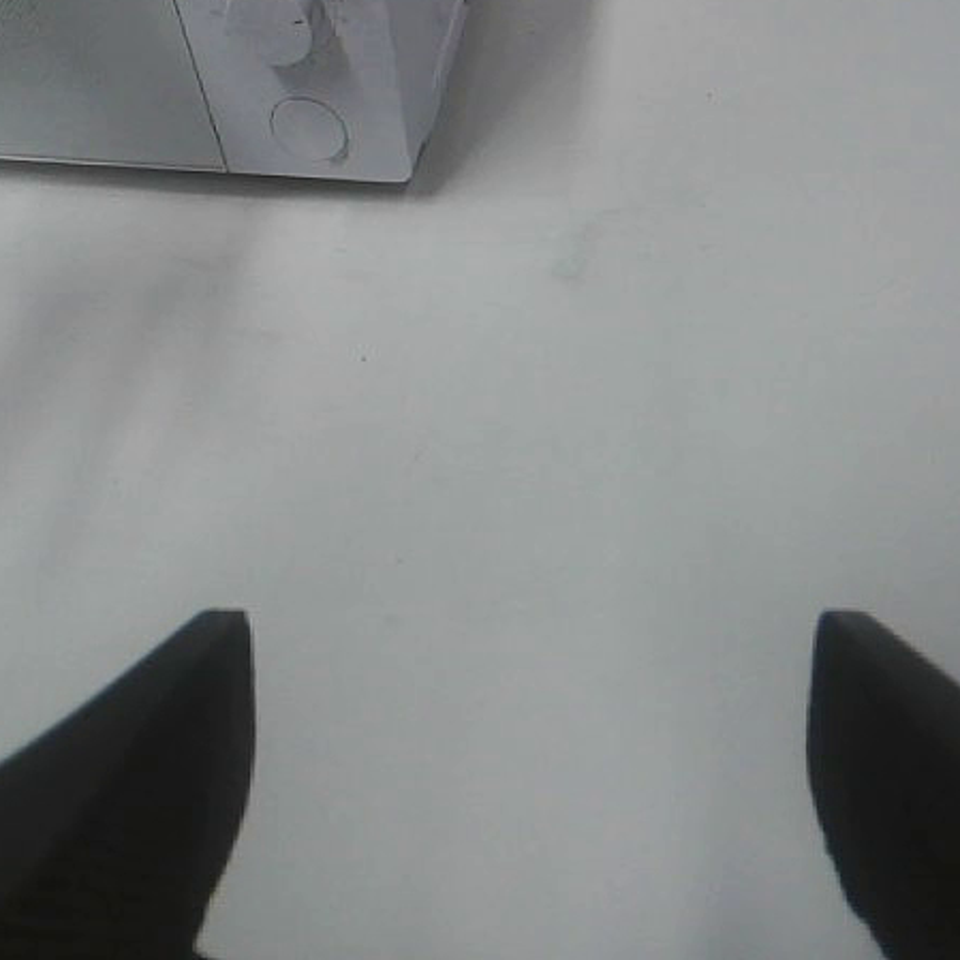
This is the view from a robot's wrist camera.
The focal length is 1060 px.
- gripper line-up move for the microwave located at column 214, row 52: 13.3 centimeters left and 4.9 centimeters up
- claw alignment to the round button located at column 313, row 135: 9.6 centimeters left and 1.1 centimeters up
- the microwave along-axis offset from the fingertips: 40.0 centimeters
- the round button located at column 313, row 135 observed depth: 50.3 centimeters
